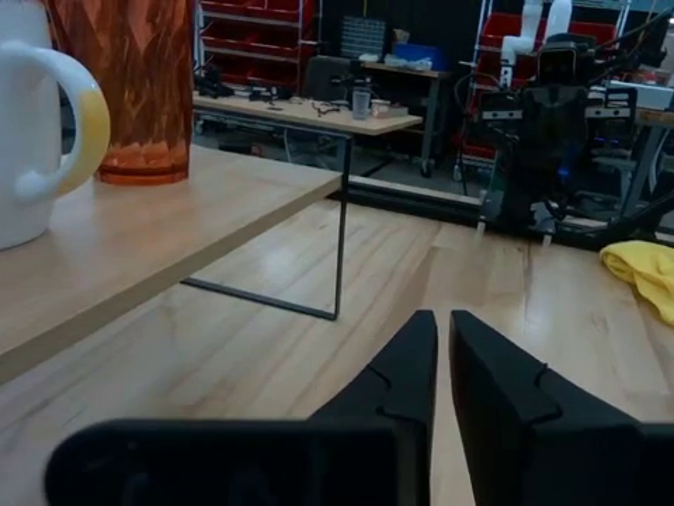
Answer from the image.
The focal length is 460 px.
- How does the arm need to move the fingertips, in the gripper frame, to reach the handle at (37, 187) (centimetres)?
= left: 16.9, then up: 1.8, then forward: 9.4
